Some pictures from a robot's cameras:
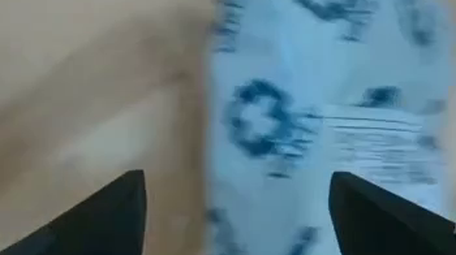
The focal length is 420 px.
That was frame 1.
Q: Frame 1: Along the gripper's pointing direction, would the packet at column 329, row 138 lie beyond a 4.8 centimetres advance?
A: No
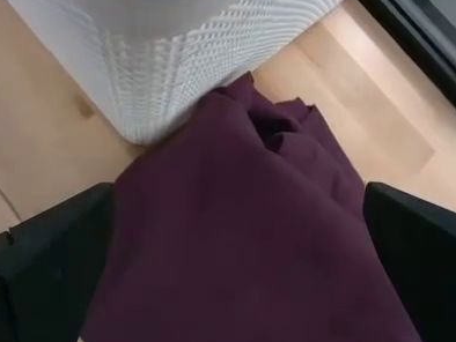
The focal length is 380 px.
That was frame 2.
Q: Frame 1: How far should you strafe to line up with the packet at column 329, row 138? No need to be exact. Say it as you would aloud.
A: Three centimetres to the right
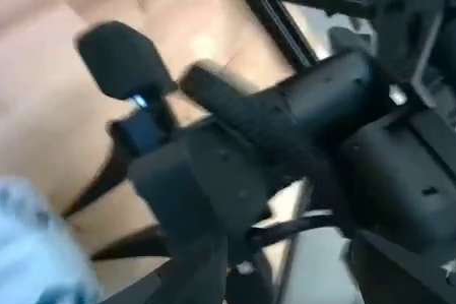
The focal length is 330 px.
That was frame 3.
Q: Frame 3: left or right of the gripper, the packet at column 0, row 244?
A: Left
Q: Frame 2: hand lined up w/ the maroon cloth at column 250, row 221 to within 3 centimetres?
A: No
